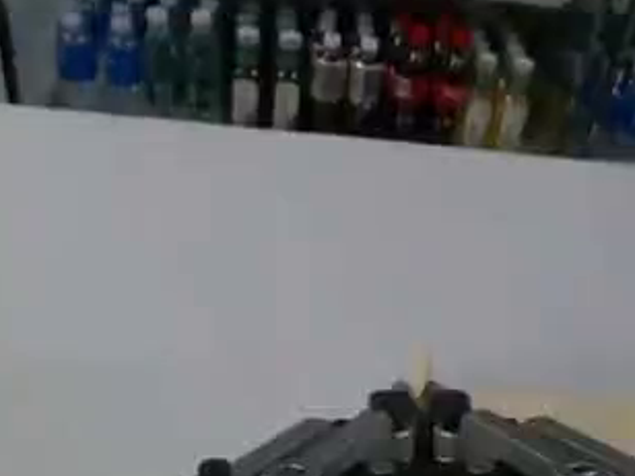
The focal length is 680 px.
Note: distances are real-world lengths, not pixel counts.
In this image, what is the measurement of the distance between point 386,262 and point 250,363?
0.333ft

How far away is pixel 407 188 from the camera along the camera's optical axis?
424 millimetres

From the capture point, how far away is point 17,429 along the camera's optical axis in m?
0.26

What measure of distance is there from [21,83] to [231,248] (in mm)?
919

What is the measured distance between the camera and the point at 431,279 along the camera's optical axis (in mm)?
358

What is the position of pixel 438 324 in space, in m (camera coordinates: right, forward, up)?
(0.060, 0.331, -0.042)

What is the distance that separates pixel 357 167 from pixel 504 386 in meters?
0.18

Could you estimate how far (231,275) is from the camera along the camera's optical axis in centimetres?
34.5

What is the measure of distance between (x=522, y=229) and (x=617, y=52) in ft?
2.75

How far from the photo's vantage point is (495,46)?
50.72 inches

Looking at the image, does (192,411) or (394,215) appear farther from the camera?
(394,215)

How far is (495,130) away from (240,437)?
1.11m

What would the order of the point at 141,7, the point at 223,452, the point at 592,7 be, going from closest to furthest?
the point at 223,452
the point at 592,7
the point at 141,7

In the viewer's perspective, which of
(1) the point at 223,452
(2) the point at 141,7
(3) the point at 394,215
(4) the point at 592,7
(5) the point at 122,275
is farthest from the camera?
(2) the point at 141,7

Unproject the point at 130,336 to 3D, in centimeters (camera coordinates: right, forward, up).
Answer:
(-8.1, 30.6, -4.3)

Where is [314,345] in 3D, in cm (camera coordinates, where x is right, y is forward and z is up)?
(-0.1, 31.3, -4.9)

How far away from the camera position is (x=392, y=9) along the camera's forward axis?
1276 mm

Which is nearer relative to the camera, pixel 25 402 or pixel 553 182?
pixel 25 402

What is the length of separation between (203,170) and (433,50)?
89.2cm

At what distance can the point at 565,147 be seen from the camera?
119.7 centimetres

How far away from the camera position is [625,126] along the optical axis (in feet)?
4.15

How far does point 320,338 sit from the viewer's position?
316 mm

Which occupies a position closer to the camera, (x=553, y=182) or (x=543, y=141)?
(x=553, y=182)
